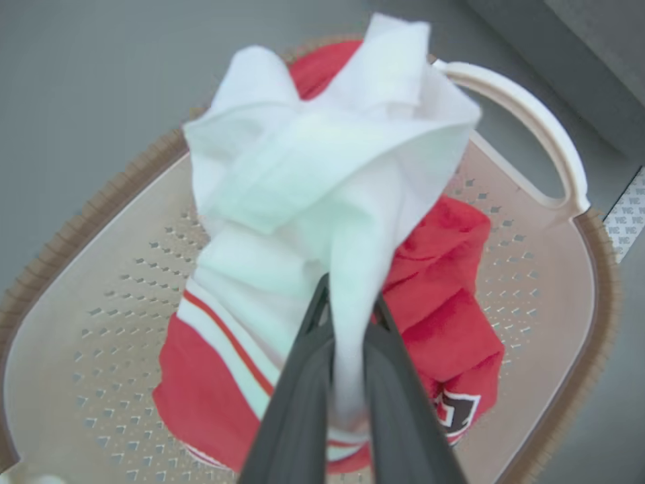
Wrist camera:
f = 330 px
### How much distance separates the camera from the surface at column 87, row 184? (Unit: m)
Close to 0.33 m.

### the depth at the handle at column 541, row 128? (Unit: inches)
Maybe 6 in.

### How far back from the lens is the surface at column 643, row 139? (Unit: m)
Roughly 0.25 m from the viewpoint.

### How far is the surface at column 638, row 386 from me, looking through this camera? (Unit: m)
Maybe 0.31 m.

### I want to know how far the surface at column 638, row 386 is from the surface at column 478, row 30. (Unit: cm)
It's about 42 cm.

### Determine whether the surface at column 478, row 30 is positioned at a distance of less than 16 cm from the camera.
No

